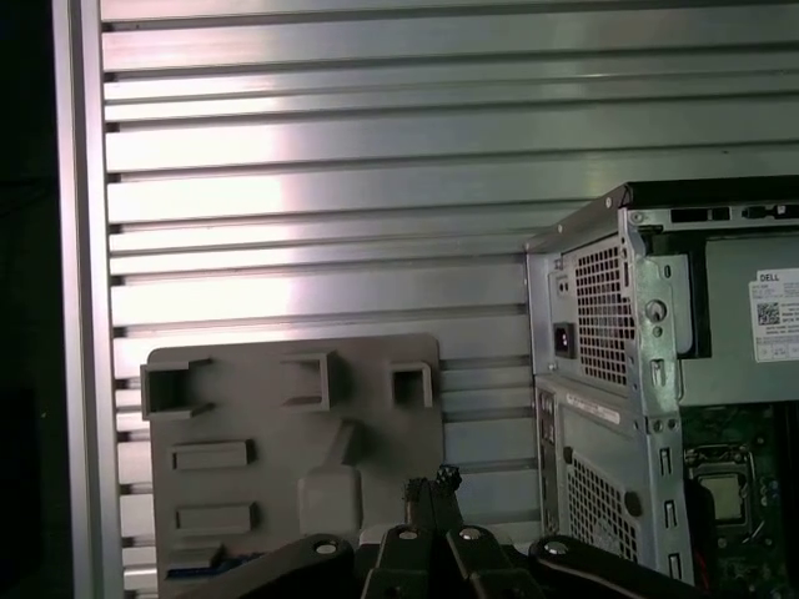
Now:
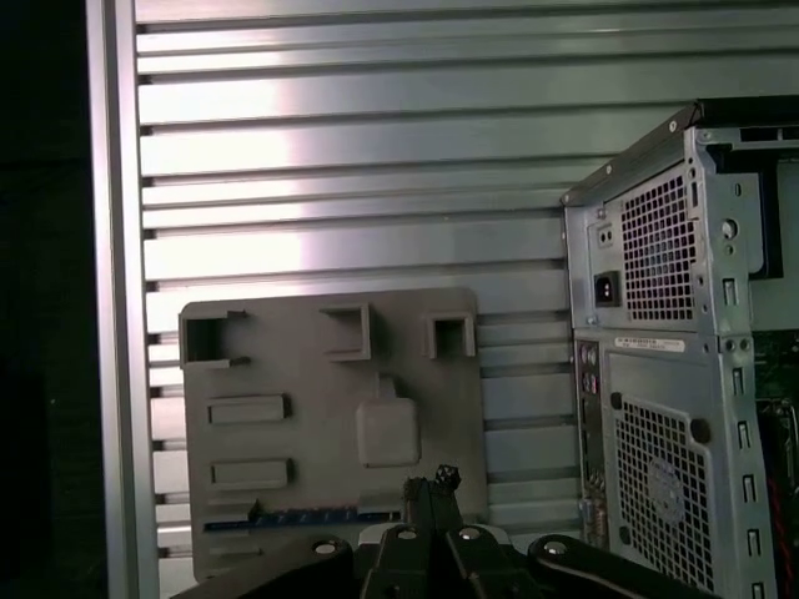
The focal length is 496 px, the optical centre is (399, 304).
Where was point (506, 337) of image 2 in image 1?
[468, 382]
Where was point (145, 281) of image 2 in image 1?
[112, 327]
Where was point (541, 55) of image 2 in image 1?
[504, 102]
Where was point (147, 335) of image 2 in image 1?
[115, 380]
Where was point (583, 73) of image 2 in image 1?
[546, 119]
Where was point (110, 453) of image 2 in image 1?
[77, 497]
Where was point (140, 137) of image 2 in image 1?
[107, 185]
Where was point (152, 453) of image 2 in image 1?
[120, 497]
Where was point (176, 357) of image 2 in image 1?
[141, 405]
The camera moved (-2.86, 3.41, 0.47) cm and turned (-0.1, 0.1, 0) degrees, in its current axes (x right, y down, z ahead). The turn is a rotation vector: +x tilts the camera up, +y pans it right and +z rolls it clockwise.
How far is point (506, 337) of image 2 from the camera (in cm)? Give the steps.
Match in image 1: (468, 382)
Lens distortion: small
With the camera's turn undone = (468, 382) rotated by (0.1, -0.1, 0) degrees = (467, 381)
Shift in y = 381 - 337 = 44 px
Pixels from centre = 381 - 304 = 77 px
Depth = (focal length · move down - pixels from centre · move ahead) / shift = (496 · 3.41 - 77 · 0.47) / 44 = (1691.36 - 36.19) / 44 = 1655.17 / 44 = 37.6 cm
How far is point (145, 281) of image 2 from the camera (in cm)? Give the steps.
Match in image 1: (112, 327)
Lens distortion: small
With the camera's turn undone = (112, 327) rotated by (0.1, -0.1, 0) degrees = (111, 326)
Shift in y = 326 - 281 = 45 px
Pixels from centre = 326 - 304 = 22 px
Depth = (focal length · move down - pixels from centre · move ahead) / shift = (496 · 3.41 - 22 · 0.47) / 45 = (1691.36 - 10.34) / 45 = 1681.02 / 45 = 37.4 cm
